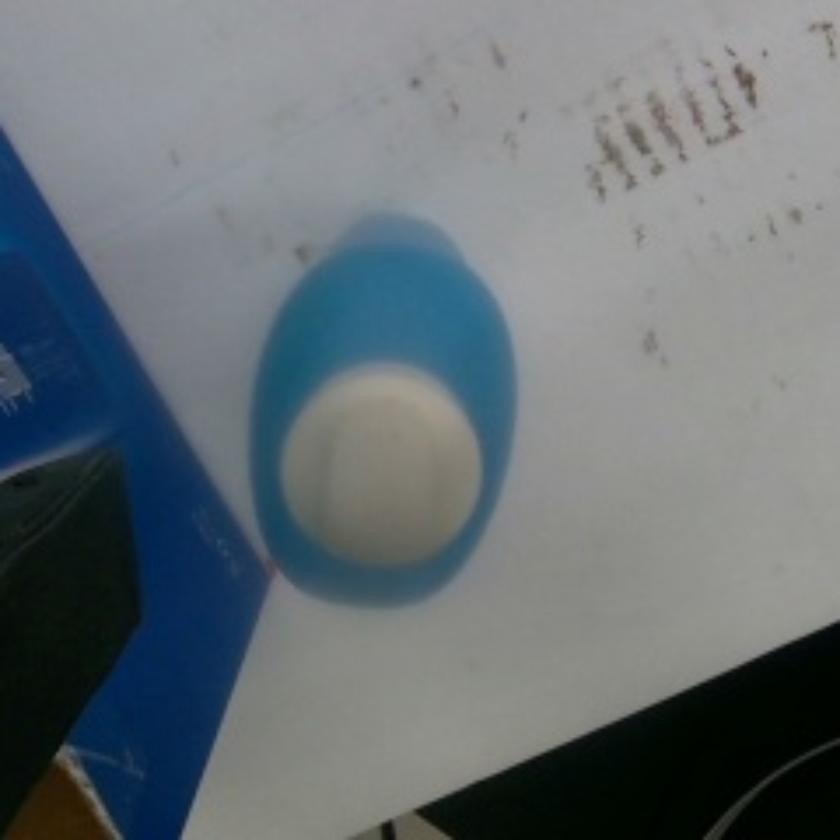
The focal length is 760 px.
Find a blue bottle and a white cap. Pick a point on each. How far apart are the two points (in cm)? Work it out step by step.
Blue bottle: pixel (383, 400), depth ≈ 11.3 cm
White cap: pixel (383, 463), depth ≈ 11.4 cm
Difference across the image ≈ 0.9 cm
Depth difference = 11.4 - 11.3 = 0.1 cm
Total distance = √(difference across the image² + depth difference²) = √(0.9² + 0.1²) = 0.9 cm
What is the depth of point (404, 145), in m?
0.29
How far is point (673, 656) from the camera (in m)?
0.35
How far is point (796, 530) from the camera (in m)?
0.34
